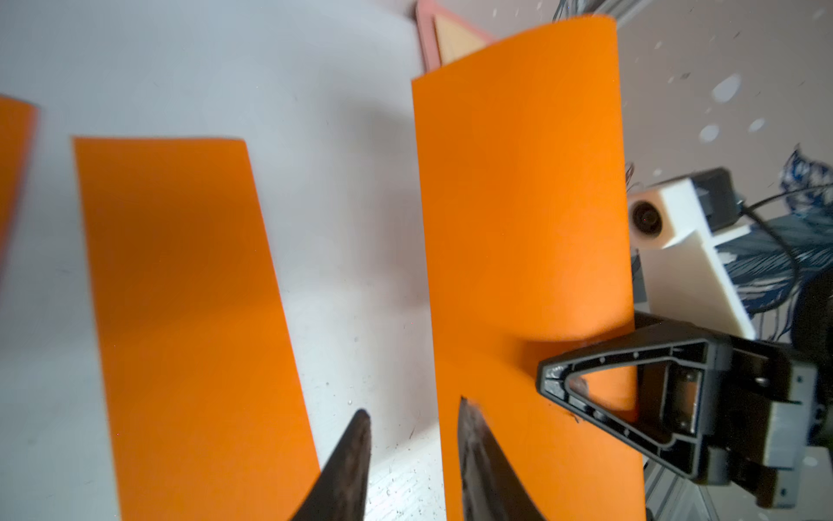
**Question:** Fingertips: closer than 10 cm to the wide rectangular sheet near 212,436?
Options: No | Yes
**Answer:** No

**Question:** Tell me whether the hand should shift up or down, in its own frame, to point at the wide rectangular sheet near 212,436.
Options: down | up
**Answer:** down

